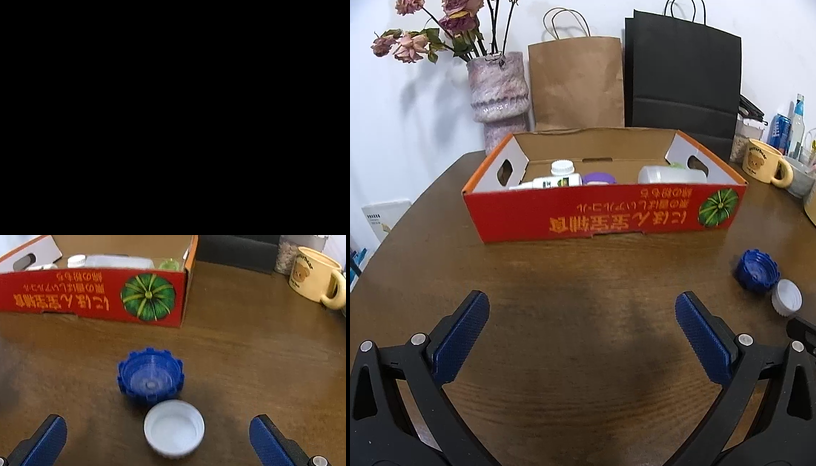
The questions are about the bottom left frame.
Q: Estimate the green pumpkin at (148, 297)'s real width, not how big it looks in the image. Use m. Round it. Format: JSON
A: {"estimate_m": 0.06}
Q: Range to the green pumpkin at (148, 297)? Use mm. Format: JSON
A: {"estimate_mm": 224}
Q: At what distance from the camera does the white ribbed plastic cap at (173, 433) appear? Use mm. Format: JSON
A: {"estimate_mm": 138}
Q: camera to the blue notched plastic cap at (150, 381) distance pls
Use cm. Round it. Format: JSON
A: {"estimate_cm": 19}
